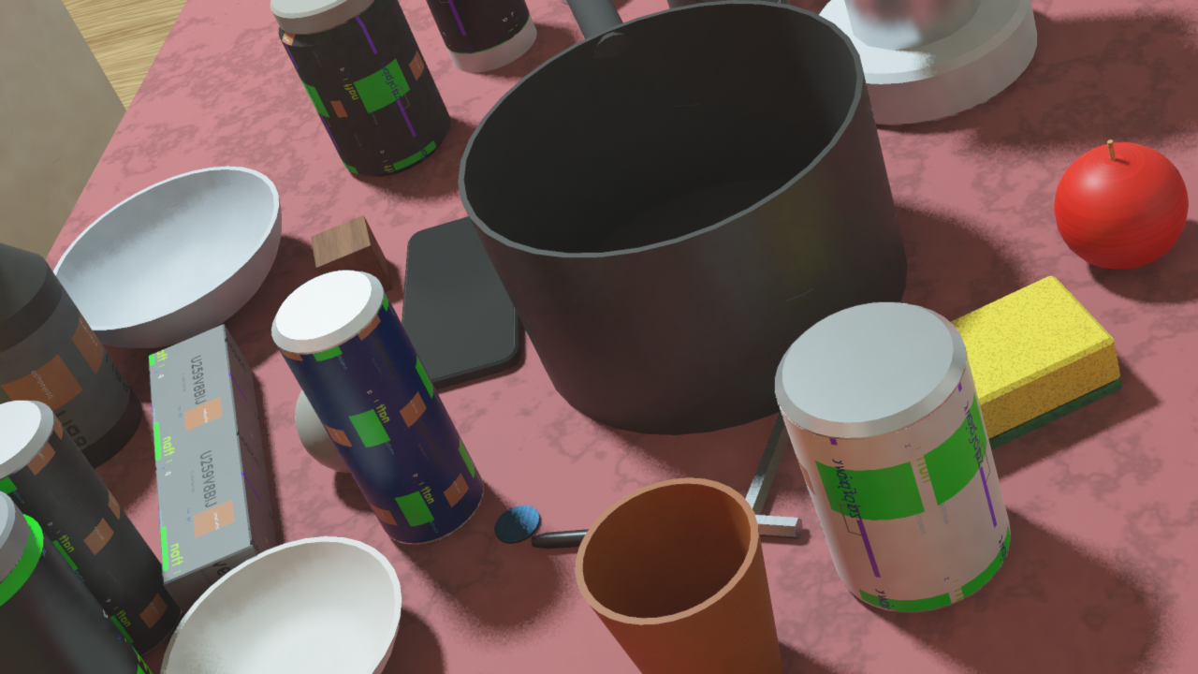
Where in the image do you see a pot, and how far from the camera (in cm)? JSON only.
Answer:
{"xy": [674, 168], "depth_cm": 95.7}

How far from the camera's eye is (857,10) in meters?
0.951

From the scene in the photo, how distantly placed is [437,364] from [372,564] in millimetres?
156

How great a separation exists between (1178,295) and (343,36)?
49.9 cm

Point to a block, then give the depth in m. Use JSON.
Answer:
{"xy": [351, 251], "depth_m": 0.979}

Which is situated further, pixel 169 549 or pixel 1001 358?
pixel 169 549

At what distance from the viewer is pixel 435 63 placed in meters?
1.182

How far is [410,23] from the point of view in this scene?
123.7cm

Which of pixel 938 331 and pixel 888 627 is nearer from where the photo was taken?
pixel 938 331

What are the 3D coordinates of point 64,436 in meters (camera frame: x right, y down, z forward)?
(-0.238, 0.044, 0.776)

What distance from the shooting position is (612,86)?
921 mm

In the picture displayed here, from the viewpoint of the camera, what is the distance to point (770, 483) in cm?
78.1

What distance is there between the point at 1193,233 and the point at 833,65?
189 millimetres

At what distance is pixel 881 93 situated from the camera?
0.944 meters

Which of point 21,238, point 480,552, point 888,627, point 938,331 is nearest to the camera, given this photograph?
point 938,331

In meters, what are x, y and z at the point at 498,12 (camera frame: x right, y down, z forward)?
(-0.065, -0.210, 1.129)

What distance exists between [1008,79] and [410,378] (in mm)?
384

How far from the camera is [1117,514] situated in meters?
0.712

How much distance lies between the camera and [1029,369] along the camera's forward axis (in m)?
0.746
